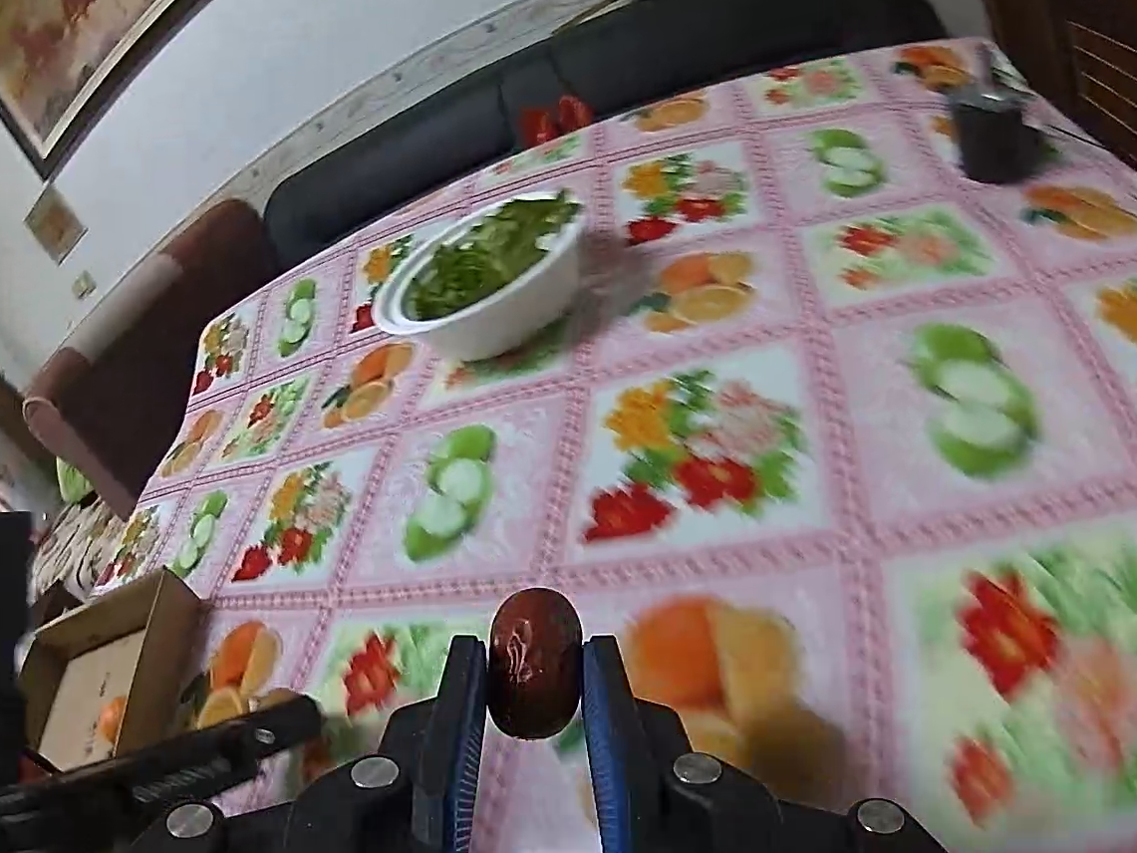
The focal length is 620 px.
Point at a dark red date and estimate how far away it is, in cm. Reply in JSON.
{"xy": [535, 669], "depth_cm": 10.8}
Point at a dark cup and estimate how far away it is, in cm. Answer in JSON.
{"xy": [992, 131], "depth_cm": 24.0}
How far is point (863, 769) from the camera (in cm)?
14.3
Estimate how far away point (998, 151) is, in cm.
24.6
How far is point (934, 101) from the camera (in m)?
0.32
